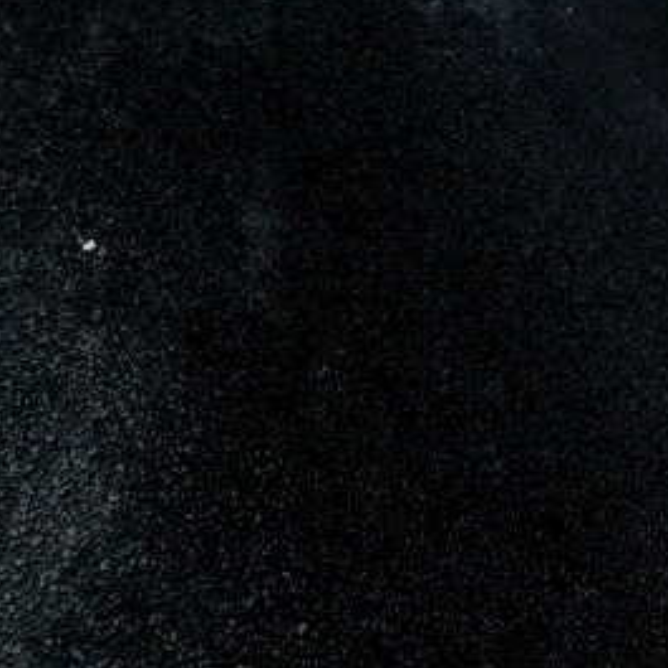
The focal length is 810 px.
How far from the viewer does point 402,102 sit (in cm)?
295

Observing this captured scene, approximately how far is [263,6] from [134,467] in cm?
185

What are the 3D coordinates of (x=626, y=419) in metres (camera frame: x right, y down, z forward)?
(0.93, 0.27, 2.51)

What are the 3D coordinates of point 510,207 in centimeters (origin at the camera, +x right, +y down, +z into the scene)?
(64, -45, 286)

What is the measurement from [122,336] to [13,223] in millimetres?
402

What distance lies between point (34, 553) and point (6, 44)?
1491 mm

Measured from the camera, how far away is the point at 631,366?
2.65m

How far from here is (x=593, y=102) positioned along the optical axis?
11.4ft

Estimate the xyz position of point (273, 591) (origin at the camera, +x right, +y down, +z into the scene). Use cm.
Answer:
(-13, 57, 180)

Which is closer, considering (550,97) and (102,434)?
(102,434)

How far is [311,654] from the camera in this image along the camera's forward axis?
1.76 meters

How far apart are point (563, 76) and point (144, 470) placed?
2625 millimetres

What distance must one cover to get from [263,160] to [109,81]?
50 cm

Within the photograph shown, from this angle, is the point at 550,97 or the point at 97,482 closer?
the point at 97,482

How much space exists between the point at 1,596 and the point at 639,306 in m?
2.22

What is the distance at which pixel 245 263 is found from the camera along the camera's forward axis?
7.44 feet

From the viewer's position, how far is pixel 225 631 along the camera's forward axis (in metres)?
1.72

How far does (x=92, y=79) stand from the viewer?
7.95ft

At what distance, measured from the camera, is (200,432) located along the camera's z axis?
1.94m

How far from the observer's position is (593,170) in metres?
3.20
